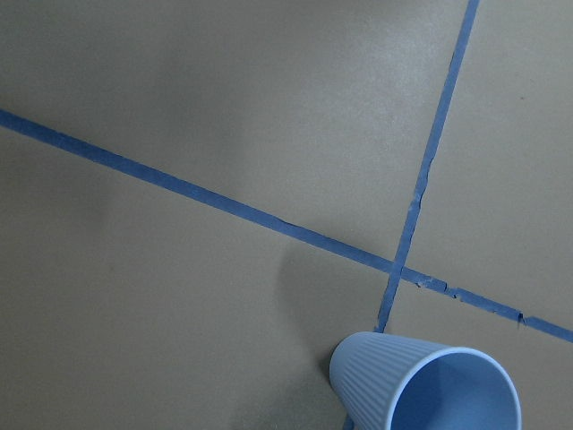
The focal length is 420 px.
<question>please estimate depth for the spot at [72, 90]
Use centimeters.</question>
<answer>Roughly 27.2 cm from the viewpoint.</answer>
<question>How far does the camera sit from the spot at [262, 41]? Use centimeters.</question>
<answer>It's 30.9 cm away.</answer>
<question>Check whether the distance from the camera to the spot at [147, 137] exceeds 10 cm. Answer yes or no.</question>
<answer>yes</answer>
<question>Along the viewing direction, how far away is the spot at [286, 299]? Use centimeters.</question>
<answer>30.4 cm, roughly.</answer>
